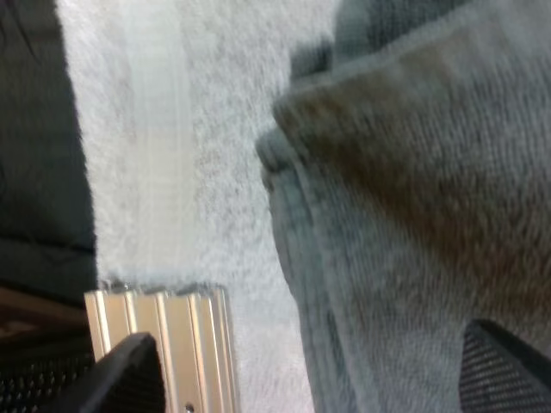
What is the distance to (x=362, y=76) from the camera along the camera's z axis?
0.550 ft

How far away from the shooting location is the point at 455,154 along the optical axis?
16.4 centimetres

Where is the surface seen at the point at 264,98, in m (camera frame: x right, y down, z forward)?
(-0.010, -0.052, 0.232)

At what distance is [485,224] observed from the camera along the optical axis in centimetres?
16.6

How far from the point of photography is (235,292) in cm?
26.2

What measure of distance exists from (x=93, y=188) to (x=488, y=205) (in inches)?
7.86

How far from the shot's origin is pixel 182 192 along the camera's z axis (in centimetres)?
26.0

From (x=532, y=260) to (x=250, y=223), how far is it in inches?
5.02

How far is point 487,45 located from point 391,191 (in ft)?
0.172

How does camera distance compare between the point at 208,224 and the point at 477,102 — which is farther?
the point at 208,224

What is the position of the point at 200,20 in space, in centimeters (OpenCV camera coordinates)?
(-3.9, -8.7, 23.4)

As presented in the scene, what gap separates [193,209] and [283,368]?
9.1cm

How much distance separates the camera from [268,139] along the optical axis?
0.194 metres

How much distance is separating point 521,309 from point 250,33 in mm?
153

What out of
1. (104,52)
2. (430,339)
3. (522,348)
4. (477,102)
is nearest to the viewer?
(522,348)

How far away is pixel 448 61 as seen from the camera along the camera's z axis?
0.157 m

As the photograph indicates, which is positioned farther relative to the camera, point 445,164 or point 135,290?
point 135,290

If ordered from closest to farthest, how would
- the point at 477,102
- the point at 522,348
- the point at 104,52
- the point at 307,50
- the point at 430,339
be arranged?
the point at 522,348
the point at 477,102
the point at 430,339
the point at 307,50
the point at 104,52

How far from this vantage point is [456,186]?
0.166 m

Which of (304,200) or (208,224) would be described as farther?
(208,224)

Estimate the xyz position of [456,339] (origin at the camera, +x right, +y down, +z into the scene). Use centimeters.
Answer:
(5.7, 4.2, 17.8)

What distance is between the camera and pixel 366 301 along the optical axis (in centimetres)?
18.2

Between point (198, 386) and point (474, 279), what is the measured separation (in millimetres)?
167
